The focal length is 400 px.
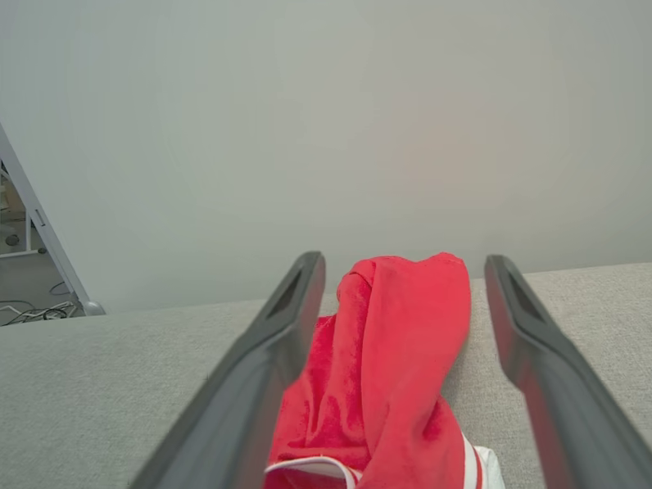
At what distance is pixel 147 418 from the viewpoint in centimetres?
35.0

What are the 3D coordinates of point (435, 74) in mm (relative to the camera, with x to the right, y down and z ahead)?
(150, -236, 529)

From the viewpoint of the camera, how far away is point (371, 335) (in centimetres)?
30.4

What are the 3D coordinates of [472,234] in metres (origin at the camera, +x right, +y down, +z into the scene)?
(0.232, -0.015, 0.615)

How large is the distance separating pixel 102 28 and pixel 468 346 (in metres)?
0.698

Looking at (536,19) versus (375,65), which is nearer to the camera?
(536,19)

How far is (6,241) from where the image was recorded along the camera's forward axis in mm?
2491

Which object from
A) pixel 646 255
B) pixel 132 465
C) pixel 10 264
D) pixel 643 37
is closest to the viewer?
pixel 132 465

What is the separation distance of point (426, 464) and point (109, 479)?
23.6 cm

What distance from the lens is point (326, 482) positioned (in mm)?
203

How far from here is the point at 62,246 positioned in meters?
0.887

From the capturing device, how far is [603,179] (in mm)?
518

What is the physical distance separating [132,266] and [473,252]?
65.7 cm

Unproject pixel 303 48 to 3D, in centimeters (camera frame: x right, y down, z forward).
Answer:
(-3.2, -27.9, 57.0)

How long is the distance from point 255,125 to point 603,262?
585 mm

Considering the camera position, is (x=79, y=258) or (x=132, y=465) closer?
(x=132, y=465)

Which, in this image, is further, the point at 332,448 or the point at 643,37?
the point at 643,37

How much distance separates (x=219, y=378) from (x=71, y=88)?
80.3 cm

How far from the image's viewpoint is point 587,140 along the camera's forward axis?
503 millimetres

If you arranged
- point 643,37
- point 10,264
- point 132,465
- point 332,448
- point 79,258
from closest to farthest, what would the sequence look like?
point 332,448 → point 132,465 → point 643,37 → point 79,258 → point 10,264

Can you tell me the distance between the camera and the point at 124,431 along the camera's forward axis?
0.343 meters

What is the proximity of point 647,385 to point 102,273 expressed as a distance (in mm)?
928

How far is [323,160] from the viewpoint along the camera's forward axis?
0.635 m
